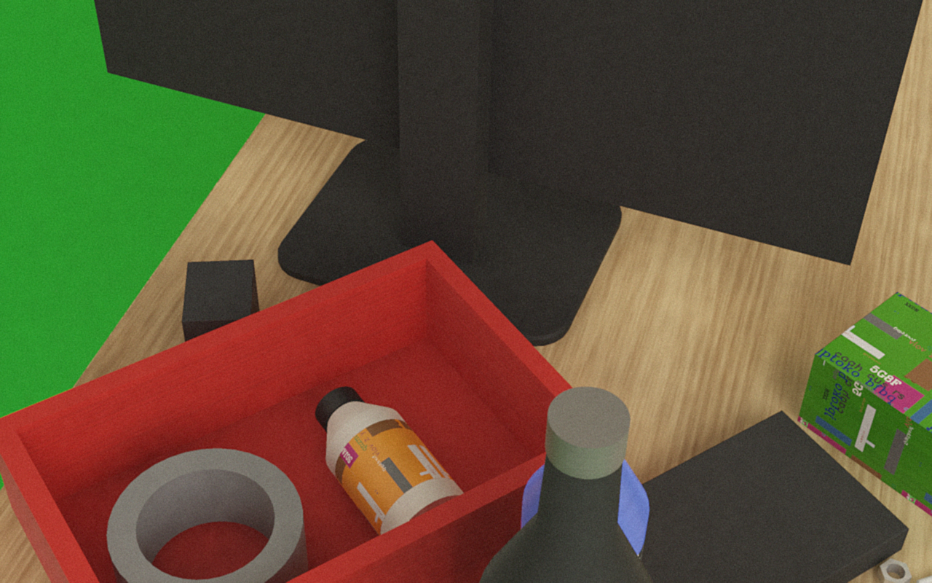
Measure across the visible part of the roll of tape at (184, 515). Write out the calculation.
True size ~ 10.6 cm
Edge pixels: (111, 515), (303, 515)
Size in pixels = 303 - 111 = 192 px
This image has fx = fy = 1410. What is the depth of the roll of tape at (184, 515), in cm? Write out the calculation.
Distance = focal length * true size / size in pixels = 1410 * 10.6 / 192 = 77.8 cm
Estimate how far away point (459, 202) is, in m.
0.972
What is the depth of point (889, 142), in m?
1.136
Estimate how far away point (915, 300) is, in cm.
100.0
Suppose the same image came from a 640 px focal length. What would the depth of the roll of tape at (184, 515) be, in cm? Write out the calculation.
Distance = focal length * true size / size in pixels = 640 * 10.6 / 192 = 35.3 cm
